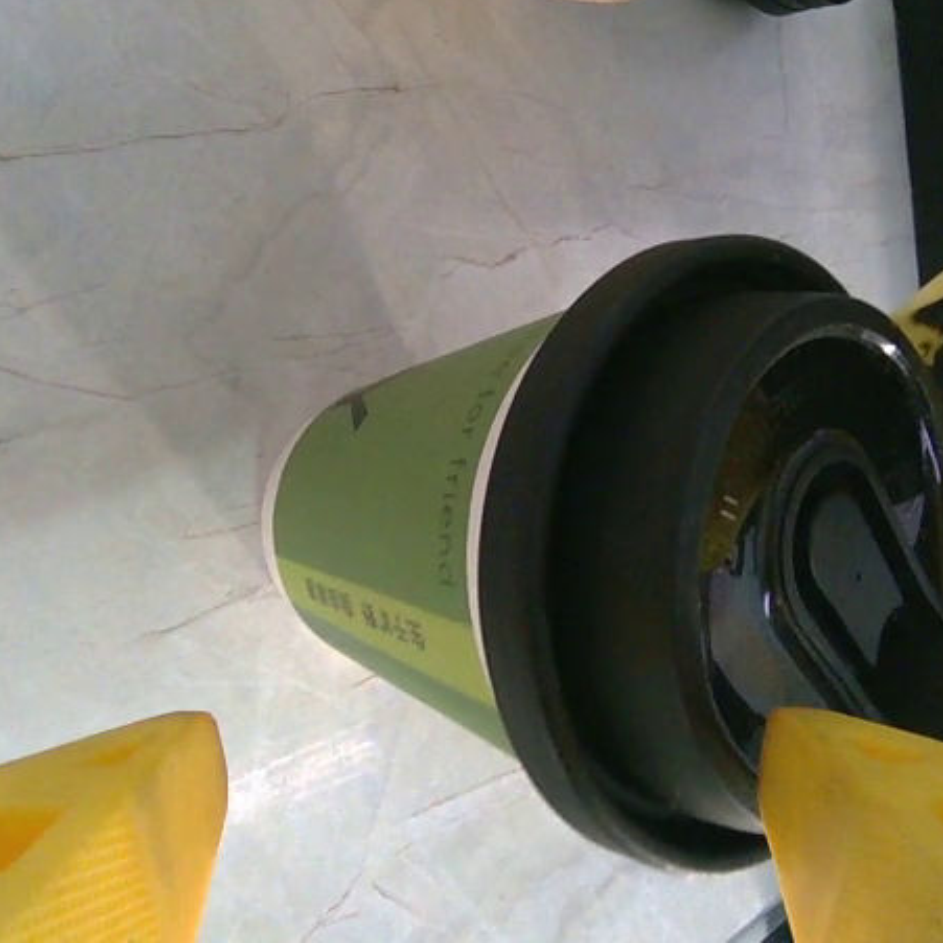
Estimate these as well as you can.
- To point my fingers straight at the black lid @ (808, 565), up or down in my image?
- Up
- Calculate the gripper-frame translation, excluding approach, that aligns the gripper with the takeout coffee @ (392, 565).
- 0.014 meters left and 0.002 meters up
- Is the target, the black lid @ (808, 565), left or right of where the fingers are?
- Right
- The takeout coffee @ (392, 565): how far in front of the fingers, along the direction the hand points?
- 0.034 meters
